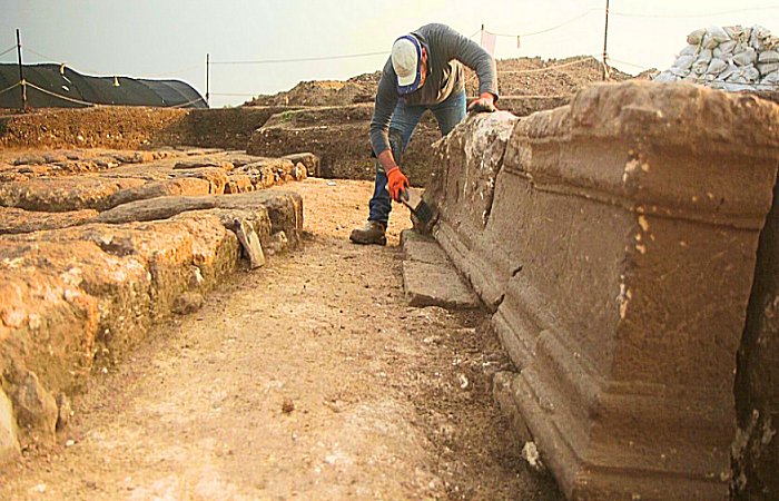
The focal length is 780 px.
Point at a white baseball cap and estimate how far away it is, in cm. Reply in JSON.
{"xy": [406, 62], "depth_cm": 370.0}
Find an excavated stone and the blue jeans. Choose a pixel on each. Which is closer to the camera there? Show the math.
Excavated stone: pixel (240, 202), depth ~ 344.2 cm
Blue jeans: pixel (404, 134), depth ~ 409.2 cm
Comparison: 344.2 < 409.2
Closer to the camera: excavated stone
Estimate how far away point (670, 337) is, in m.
1.89
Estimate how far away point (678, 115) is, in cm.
182.0
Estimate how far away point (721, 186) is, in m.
1.84
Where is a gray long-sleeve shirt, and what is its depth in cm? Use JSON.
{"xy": [436, 79], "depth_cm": 393.2}
